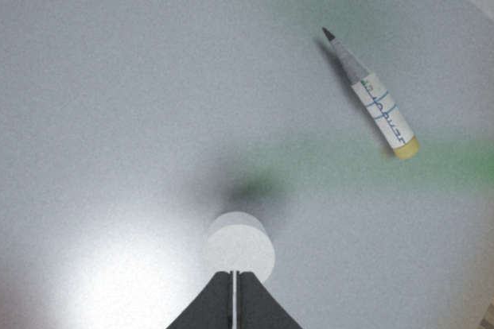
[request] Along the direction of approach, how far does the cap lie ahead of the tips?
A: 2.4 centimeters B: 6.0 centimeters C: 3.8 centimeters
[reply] C: 3.8 centimeters
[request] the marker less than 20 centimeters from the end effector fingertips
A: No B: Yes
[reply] B: Yes
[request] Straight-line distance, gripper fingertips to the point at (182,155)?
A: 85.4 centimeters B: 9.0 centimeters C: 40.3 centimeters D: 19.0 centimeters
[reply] B: 9.0 centimeters
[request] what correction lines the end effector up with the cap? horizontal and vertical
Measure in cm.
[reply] 0.2 centimeters to the right, 0.0 centimeters up
